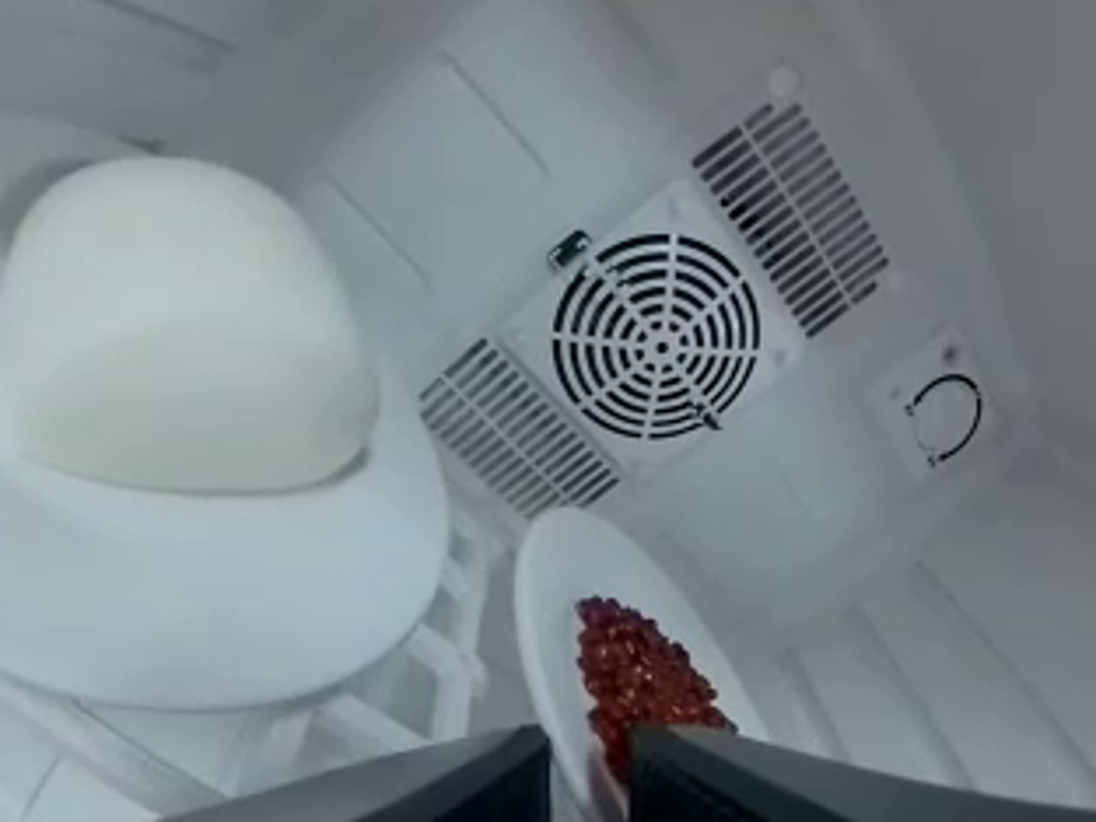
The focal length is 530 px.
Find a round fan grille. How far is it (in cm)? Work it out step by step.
Location: (653, 341)
Opposite edges: (596, 418), (720, 253)
Span in pixels = sqrt((720 - 596)^2 + (418 - 253)^2) = 206 px
Real span ≈ 7.7 cm
Depth = focal length * real span / span in pixels = 530 * 7.7 / 206 = 19.8 cm
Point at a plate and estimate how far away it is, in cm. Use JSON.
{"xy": [106, 596], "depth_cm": 6.5}
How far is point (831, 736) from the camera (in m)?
0.216
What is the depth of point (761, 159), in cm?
17.1
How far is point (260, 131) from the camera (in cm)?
14.8
